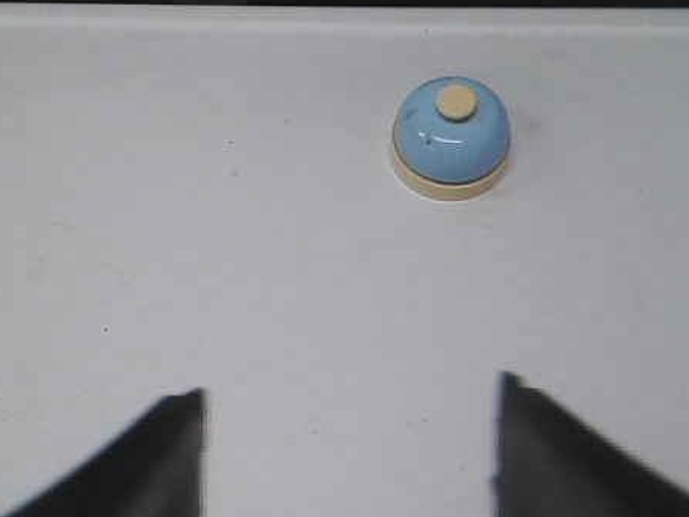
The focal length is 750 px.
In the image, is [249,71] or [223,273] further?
[249,71]

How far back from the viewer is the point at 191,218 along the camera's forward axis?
38.9cm

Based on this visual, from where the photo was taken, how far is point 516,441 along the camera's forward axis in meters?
0.107

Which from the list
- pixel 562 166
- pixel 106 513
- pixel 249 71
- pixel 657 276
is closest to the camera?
pixel 106 513

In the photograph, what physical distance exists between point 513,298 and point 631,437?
8.2 centimetres

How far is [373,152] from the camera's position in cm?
40.7

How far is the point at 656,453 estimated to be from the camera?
1.100 ft

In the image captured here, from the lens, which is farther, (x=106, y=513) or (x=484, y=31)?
(x=484, y=31)

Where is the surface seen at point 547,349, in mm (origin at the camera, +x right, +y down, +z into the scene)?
(96, 43, 357)

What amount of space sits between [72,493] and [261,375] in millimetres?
269

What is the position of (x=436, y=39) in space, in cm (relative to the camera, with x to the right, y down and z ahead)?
(5.4, -12.8, 44.1)

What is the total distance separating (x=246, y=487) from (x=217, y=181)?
0.159 m

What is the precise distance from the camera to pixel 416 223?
0.388m

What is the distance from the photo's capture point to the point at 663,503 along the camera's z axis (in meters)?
0.083

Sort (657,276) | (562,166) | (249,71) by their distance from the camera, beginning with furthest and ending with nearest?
1. (249,71)
2. (562,166)
3. (657,276)

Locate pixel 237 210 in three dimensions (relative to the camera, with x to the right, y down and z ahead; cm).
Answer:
(-5.6, -2.5, 39.2)

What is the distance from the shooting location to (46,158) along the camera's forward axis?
0.405 meters

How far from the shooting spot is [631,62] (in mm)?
431

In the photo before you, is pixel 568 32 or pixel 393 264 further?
pixel 568 32

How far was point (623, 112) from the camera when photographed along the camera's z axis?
16.38 inches

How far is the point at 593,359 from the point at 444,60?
0.622 ft

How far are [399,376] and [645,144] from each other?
187 mm

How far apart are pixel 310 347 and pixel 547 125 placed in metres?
0.180
